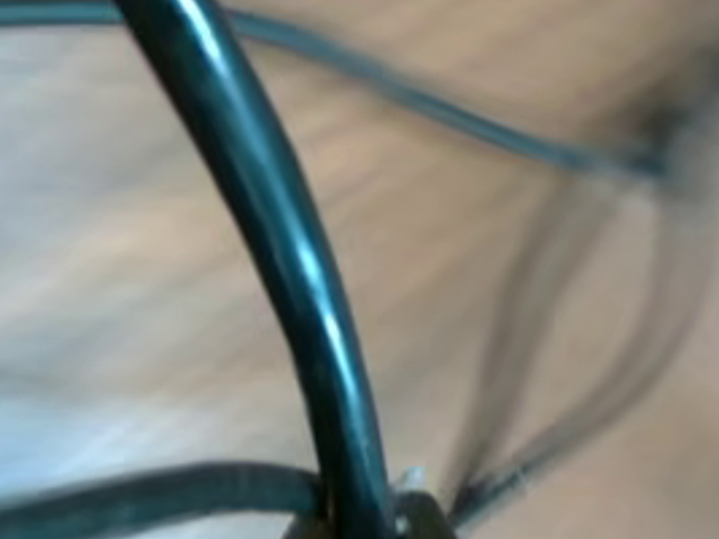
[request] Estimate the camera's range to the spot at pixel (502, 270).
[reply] Around 21.7 cm
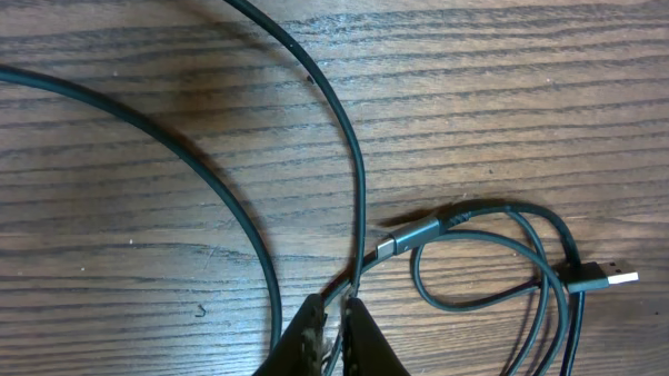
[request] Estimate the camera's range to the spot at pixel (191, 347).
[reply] Around 15.0 cm
